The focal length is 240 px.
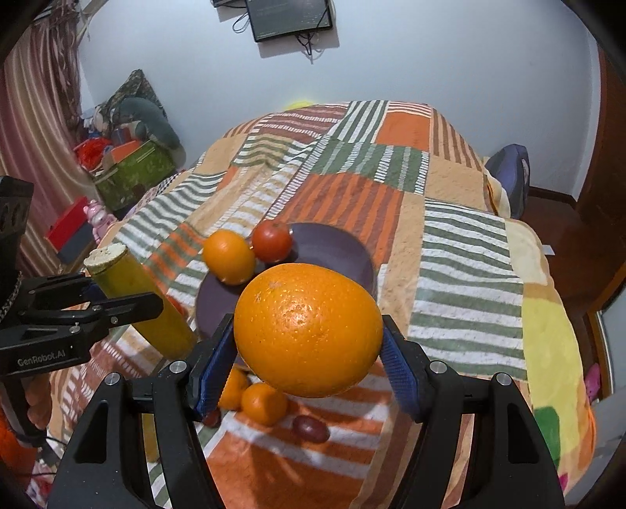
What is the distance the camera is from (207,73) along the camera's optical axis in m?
1.00

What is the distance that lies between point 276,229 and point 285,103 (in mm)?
1191

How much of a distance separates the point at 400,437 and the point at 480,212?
0.30m

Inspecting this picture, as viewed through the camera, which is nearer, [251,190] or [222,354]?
[222,354]

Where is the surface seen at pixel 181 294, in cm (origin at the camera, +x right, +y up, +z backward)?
(-15.7, -4.4, -27.7)

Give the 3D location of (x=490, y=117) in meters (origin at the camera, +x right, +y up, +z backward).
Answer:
(1.035, 0.797, -0.880)

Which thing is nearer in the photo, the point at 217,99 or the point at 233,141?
the point at 233,141

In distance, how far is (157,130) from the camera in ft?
3.86

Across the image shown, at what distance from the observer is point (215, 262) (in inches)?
9.19

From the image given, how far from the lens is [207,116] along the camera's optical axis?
1216 millimetres

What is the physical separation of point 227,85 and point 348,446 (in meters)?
1.53

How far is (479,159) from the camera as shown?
393mm

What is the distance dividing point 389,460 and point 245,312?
14.7 cm

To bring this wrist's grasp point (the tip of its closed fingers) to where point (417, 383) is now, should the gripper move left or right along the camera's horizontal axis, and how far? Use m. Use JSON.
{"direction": "right", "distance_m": 0.036}

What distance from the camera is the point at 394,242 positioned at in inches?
10.36

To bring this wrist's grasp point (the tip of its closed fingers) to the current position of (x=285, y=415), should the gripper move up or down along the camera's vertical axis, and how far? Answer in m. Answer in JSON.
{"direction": "down", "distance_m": 0.083}

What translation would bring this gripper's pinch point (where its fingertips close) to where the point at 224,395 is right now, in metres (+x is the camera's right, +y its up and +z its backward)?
(-0.062, -0.066, -0.026)

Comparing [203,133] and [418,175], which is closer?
[418,175]

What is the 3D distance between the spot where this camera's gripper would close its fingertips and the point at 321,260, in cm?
14.2

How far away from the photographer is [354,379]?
0.09 metres

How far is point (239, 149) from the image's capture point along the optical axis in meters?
0.50

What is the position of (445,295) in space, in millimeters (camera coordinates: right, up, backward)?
(133, -34, -203)

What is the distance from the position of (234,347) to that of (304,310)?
41mm

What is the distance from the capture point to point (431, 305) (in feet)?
0.67

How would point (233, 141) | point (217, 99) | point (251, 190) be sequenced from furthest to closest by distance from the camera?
point (217, 99)
point (233, 141)
point (251, 190)

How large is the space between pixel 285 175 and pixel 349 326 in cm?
35.1

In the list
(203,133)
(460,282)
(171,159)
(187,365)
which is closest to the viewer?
(187,365)
